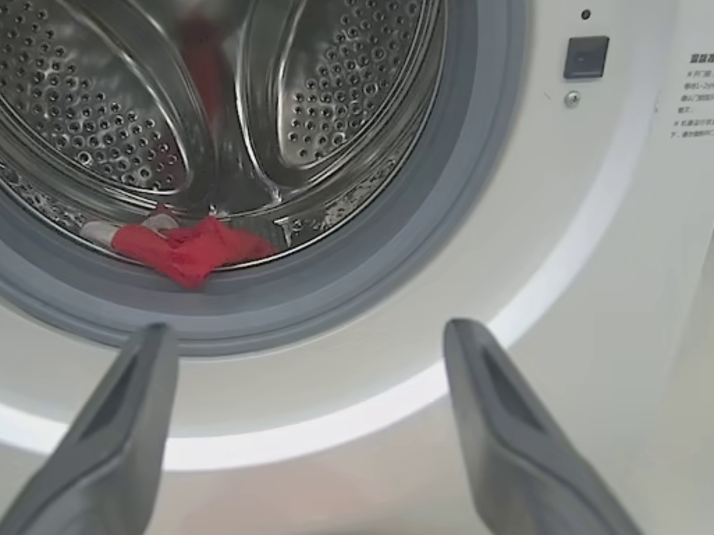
> Please verify whether the lens is less than 18 inches from the point at (498, 170). Return a boolean.
true
> Estimate, in the real 3D scene, the distance from the point at (498, 170) to the point at (230, 528). Report lengths in inches. Answer in a sentence.
From the point at (498, 170) to the point at (230, 528) it is 11.1 inches.
> How distant is the point at (345, 431) from the point at (590, 216)? Report lengths in inches. Answer in a sentence.
The real-world distance between the point at (590, 216) and the point at (345, 431) is approximately 7.3 inches.
> Is the point at (331, 207) more than 20 inches from where the picture was taken? Return a boolean.
false
> When you look at this photo, can you tell me which of the two, the point at (561, 285) or the point at (230, 528), is positioned farther away from the camera that took it? Answer in a sentence.
Between the point at (561, 285) and the point at (230, 528), the greater distance from the camera belongs to the point at (230, 528).
> Find the distance between the point at (376, 57) and the point at (331, 207). Report lengths in inches. Answer in a sentence.
As the crow flies, the point at (376, 57) to the point at (331, 207) is 3.4 inches.
